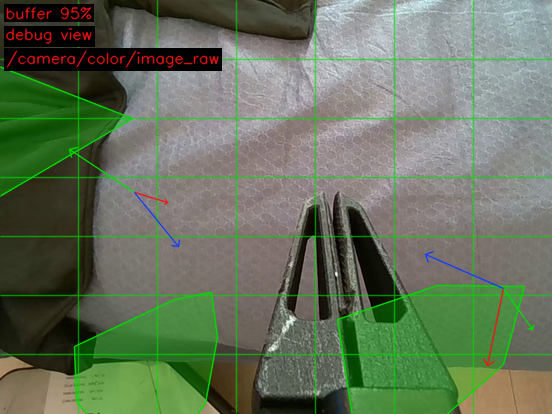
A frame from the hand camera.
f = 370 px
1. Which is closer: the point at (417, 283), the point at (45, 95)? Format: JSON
{"result": "point at (417, 283)"}
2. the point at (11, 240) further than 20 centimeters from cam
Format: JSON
{"result": true}
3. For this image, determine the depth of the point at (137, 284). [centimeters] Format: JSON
{"result_cm": 26}
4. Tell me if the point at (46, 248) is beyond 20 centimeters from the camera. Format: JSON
{"result": true}
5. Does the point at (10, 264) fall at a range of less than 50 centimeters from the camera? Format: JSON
{"result": true}
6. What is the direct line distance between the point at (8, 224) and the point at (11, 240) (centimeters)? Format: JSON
{"result_cm": 1}
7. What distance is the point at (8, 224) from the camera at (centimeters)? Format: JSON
{"result_cm": 25}
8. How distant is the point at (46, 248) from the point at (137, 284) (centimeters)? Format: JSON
{"result_cm": 6}
